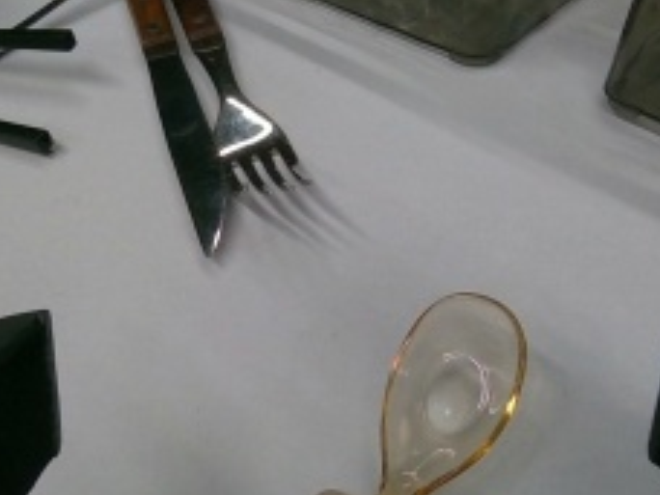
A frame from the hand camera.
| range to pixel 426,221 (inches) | 7 |
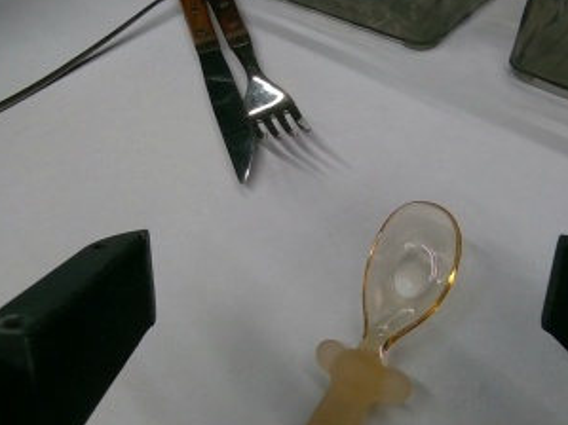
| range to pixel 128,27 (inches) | 11 |
